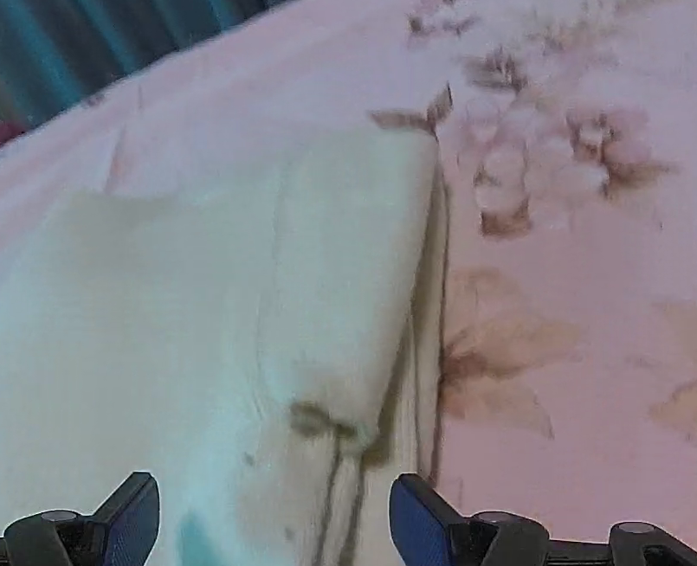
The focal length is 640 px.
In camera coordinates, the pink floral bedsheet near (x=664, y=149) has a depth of 0.252 m.
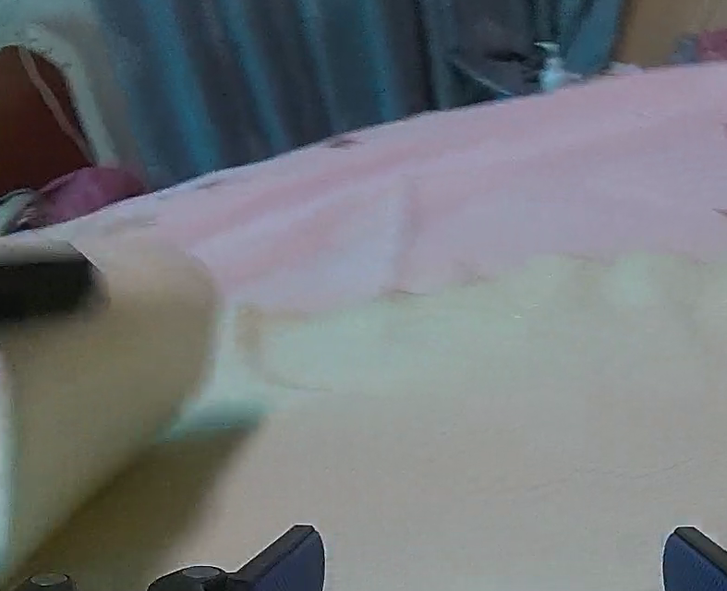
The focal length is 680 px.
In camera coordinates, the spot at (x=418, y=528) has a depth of 0.209 m.
